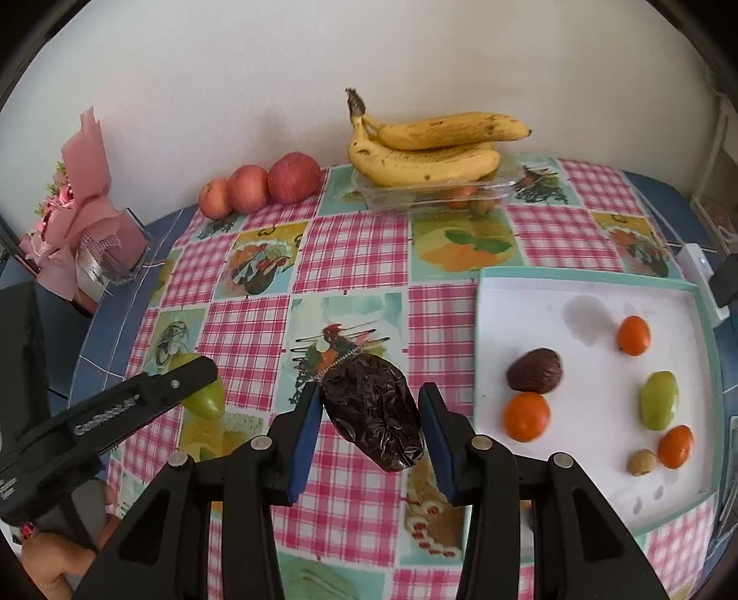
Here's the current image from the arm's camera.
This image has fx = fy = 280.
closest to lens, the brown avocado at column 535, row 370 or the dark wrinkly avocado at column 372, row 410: The dark wrinkly avocado
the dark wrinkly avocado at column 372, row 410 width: 3.4 centimeters
